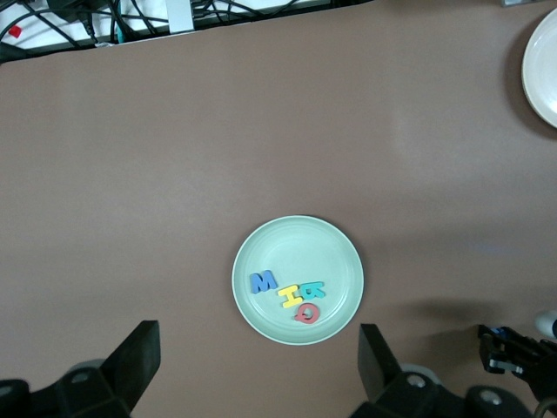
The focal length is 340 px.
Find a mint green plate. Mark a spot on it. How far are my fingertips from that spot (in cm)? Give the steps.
Where the fingertips would meet: at (260, 340), depth ~ 16.4 cm
Mint green plate: at (302, 248), depth ~ 52.9 cm
Ahead = object depth - fingertip depth = 52.9 - 16.4 = 36.5 cm
Right of the fingertips ~ 4.4 cm
Down from the fingertips ~ -0.6 cm
Distance = sqrt(ahead**2 + right**2 + down**2) = sqrt(36.5**2 + 4.4**2 + (-0.6)**2) = 36.8 cm
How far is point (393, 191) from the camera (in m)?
0.523
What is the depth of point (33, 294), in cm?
56.3
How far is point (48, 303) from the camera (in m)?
0.562
